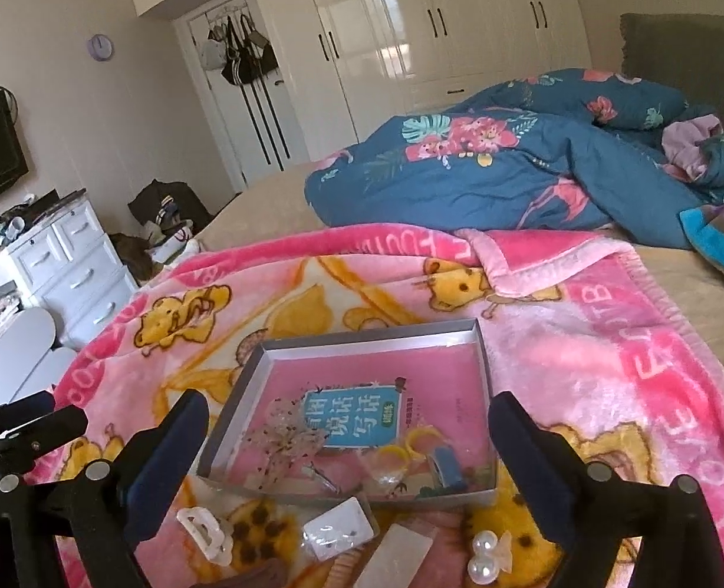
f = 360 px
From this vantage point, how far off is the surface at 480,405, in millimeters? 365mm
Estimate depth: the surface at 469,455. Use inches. 12.5in
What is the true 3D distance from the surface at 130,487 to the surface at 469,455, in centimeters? 32.2cm
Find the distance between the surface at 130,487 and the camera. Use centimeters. 6.2cm
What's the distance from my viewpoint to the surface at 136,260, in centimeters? 153.2cm
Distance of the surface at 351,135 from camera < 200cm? Nope
